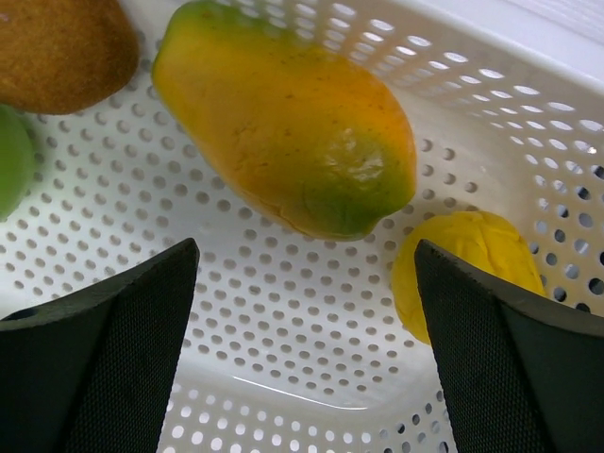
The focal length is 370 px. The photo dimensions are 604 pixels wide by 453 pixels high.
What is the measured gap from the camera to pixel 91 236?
205mm

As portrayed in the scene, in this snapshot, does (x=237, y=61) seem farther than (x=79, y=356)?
Yes

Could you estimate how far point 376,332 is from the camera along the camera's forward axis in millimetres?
213

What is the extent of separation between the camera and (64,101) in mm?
145

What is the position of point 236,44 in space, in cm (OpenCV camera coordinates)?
(-2.3, -5.9, 11.8)

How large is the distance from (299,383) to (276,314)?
0.052m

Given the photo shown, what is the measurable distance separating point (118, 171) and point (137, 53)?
6.3 cm

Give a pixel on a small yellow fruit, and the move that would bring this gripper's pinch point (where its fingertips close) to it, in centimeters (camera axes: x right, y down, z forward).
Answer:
[479, 238], offset (6.7, -1.3, -1.1)

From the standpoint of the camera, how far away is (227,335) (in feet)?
0.728

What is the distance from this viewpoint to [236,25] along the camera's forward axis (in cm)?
12.3

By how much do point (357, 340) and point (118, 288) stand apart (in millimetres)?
150

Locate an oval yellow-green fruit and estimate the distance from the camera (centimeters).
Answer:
(292, 141), 11.5 centimeters

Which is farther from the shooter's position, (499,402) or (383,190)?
(383,190)

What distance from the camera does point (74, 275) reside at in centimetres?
21.5

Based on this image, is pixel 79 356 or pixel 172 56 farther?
pixel 172 56

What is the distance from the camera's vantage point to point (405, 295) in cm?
16.4

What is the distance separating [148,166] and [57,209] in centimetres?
6.2

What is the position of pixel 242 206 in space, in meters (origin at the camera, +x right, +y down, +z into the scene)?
(-0.033, -0.012, 0.190)

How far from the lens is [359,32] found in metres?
0.115
